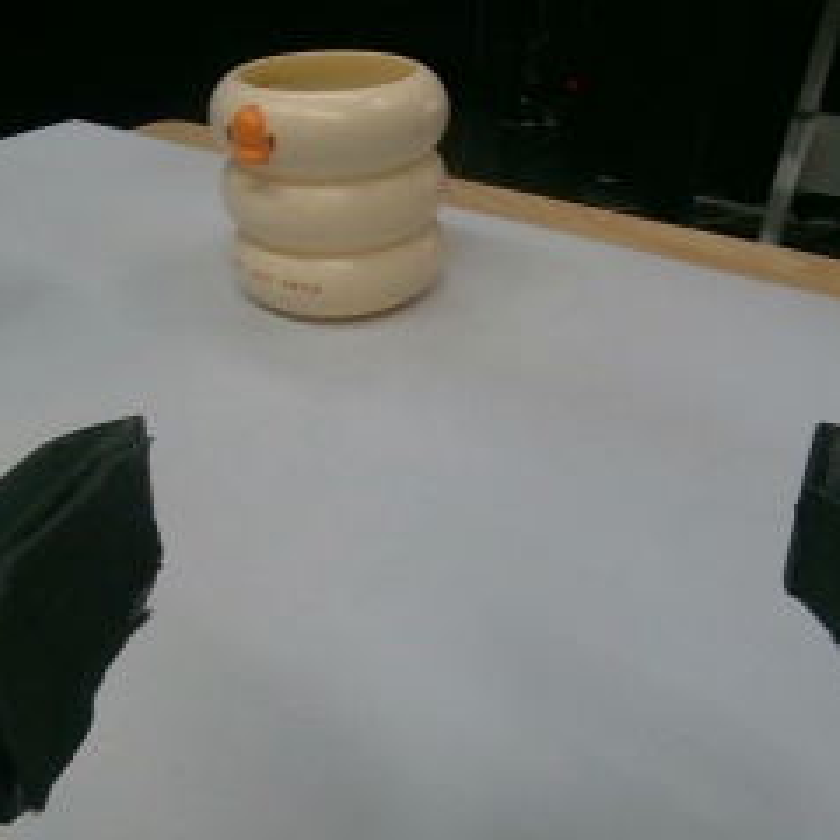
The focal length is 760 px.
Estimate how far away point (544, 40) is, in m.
1.716
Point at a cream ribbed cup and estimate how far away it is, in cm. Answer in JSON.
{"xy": [330, 187], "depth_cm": 31.0}
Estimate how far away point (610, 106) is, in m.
1.952
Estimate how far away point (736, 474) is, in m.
0.259
